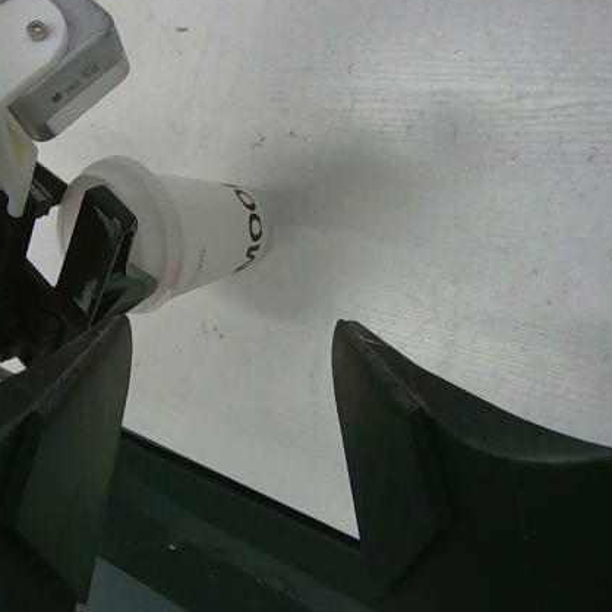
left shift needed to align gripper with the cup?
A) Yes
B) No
A
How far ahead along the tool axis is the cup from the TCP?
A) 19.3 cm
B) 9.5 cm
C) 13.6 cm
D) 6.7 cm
C
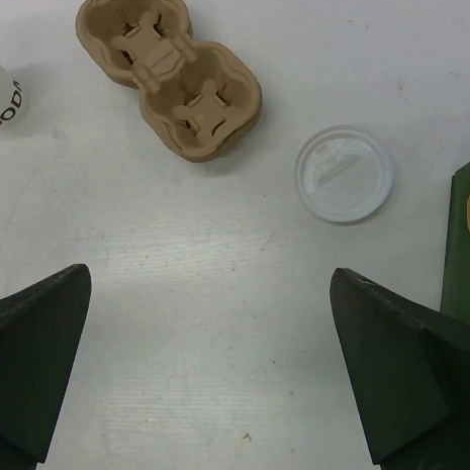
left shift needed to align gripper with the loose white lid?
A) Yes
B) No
B
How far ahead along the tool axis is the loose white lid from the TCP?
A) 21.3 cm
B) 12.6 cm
A
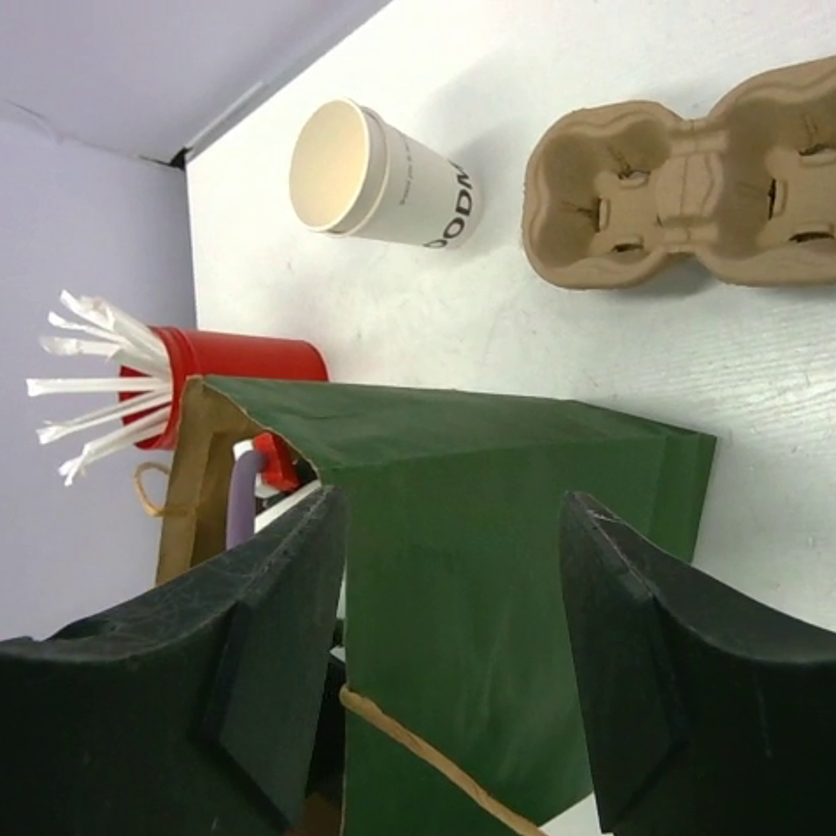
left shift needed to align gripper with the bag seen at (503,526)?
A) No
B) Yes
A
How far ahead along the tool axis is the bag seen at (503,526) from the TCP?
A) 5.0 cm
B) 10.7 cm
A
